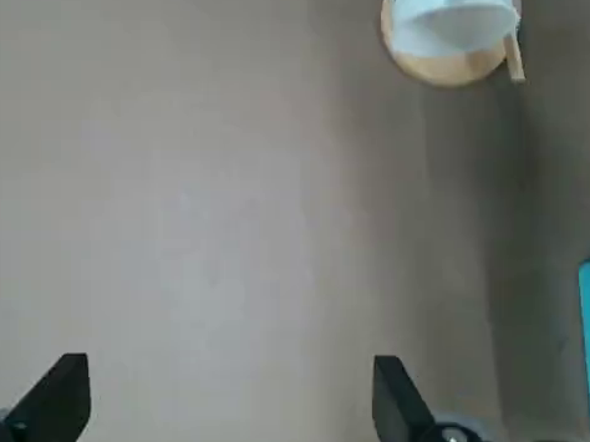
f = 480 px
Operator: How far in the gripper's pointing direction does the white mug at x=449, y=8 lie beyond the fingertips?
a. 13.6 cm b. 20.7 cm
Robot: b
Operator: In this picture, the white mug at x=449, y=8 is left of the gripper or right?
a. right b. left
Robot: a
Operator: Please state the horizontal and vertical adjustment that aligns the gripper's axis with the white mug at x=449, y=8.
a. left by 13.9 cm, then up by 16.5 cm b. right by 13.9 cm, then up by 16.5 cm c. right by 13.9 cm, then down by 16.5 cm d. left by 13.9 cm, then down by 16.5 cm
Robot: b
